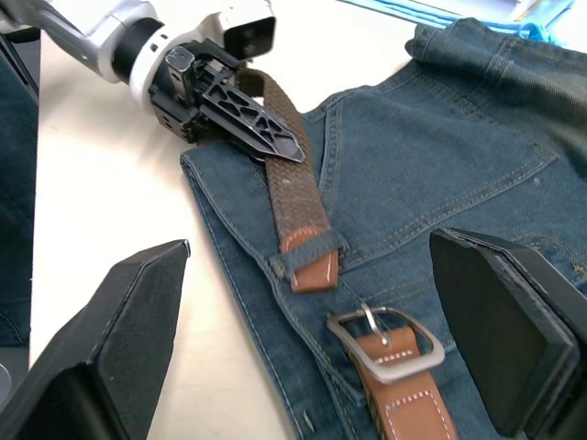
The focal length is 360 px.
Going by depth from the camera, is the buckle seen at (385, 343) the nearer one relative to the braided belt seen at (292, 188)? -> Yes
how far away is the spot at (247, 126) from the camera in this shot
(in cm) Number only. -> 22.8
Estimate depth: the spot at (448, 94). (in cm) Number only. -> 30.3
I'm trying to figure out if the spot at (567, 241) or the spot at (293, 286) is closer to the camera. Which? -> spot at (293, 286)
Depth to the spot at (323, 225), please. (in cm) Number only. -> 20.8
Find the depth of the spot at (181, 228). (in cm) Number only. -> 23.4
